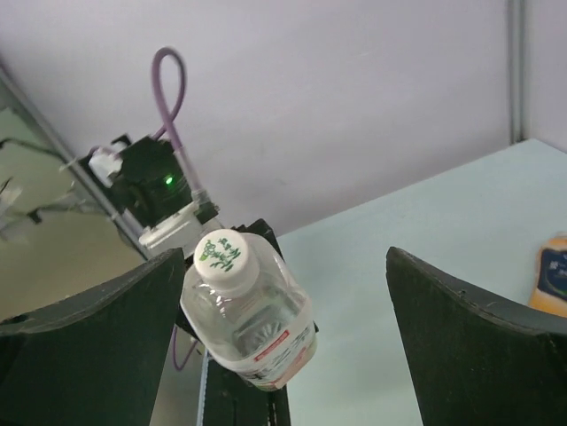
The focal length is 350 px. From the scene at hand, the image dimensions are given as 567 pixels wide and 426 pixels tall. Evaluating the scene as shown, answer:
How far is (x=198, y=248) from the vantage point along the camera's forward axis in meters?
0.184

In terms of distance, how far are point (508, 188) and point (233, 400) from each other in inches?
27.42

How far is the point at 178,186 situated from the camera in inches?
12.80

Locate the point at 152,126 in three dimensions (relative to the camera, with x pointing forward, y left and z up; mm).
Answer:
(791, 308, 203)

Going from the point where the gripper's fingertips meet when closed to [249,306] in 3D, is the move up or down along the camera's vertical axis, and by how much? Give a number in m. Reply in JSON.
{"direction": "down", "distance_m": 0.038}

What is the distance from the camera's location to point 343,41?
2.411 ft

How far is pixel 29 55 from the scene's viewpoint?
27.20 inches

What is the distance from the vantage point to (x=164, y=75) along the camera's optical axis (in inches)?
29.08

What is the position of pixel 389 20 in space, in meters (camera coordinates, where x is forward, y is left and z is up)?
(0.722, -0.215, 0.408)

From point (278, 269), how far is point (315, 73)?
0.645m

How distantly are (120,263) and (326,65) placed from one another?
795 millimetres

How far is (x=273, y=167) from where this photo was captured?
878mm

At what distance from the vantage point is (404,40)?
746 millimetres

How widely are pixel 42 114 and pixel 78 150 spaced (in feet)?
0.330

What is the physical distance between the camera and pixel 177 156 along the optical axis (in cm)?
29.7

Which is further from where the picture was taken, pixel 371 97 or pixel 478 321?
pixel 371 97

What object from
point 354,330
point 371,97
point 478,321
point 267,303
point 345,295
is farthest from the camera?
point 371,97

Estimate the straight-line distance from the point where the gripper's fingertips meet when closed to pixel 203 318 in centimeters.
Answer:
9.2

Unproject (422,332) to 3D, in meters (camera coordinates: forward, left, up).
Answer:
(0.109, -0.043, -0.037)

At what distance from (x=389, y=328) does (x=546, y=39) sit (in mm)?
662

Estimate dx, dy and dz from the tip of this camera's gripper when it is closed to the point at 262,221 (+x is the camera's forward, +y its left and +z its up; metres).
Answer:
(0.170, 0.021, 0.011)

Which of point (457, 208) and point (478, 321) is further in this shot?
point (457, 208)

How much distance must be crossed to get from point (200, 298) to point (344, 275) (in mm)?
543

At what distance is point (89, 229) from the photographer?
94.6cm

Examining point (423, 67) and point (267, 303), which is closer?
point (267, 303)

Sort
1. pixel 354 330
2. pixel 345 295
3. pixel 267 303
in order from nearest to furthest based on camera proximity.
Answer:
pixel 267 303
pixel 354 330
pixel 345 295

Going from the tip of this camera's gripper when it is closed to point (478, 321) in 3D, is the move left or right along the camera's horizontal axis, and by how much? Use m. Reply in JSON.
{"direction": "right", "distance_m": 0.043}
